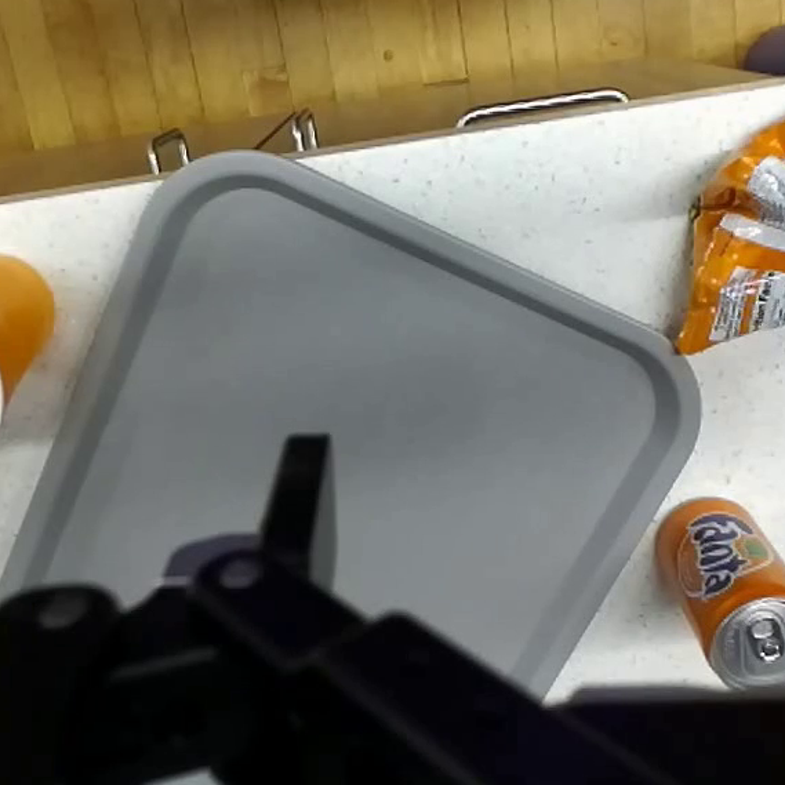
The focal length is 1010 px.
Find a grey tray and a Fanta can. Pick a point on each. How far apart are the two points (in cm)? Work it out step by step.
Grey tray: pixel (422, 384), depth ≈ 53.1 cm
Fanta can: pixel (736, 588), depth ≈ 47.2 cm
Difference across the image ≈ 17.4 cm
Depth difference = 53.1 − 47.2 = 5.9 cm
Distance = √(difference across the image² + depth difference²) = √(17.4² + 5.9²) = 18.4 cm
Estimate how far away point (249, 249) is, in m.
0.508
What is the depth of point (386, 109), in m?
1.273
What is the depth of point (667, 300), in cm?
52.1
